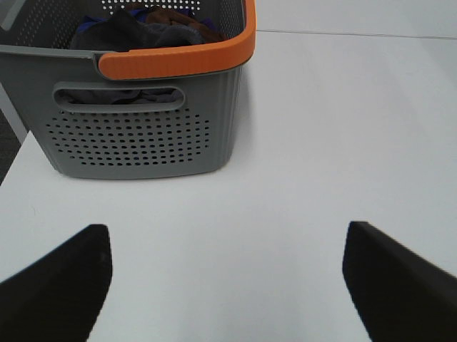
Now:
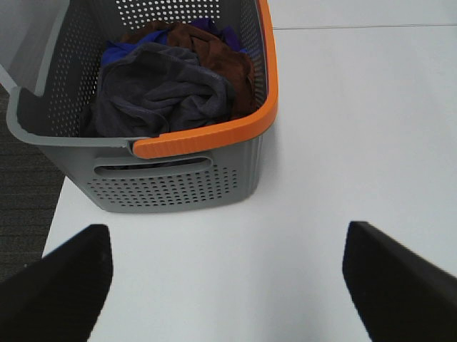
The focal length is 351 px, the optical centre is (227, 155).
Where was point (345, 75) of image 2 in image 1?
[320, 70]
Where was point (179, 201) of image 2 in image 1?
[146, 160]
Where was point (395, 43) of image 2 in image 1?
[367, 48]
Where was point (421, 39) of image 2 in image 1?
[391, 46]
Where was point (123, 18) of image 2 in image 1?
[103, 2]
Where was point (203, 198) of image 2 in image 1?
[172, 159]
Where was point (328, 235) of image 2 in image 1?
[304, 206]
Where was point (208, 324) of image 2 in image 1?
[168, 291]
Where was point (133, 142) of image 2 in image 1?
[99, 55]
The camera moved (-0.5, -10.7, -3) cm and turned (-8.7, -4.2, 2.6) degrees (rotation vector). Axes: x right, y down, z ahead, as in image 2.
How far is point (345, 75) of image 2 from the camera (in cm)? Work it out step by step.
Match in image 1: (320, 70)
Lens distortion: small
Corrected for the turn = (320, 70) rotated by (8.7, 4.2, -2.6) degrees = (348, 3)
Parallax in y = 3 − 75 = -72 px
Pixels from centre = 3 − 155 = -152 px
Depth = (focal length × move down − pixels from centre × move ahead) ÷ parallax = (351 × (-10.7) − (-152) × (-3)) ÷ (-72) = (-3755.7 − 456) ÷ (-72) = -4211.7 ÷ (-72) = 58.5 cm
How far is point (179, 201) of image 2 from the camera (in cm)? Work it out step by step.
Match in image 1: (146, 160)
Lens distortion: small
Corrected for the turn = (146, 160) rotated by (8.7, 4.2, -2.6) degrees = (171, 110)
Parallax in y = 110 − 201 = -91 px
Pixels from centre = 110 − 155 = -45 px
Depth = (focal length × move down − pixels from centre × move ahead) ÷ parallax = (351 × (-10.7) − (-45) × (-3)) ÷ (-91) = (-3755.7 − 135) ÷ (-91) = -3890.7 ÷ (-91) = 42.8 cm
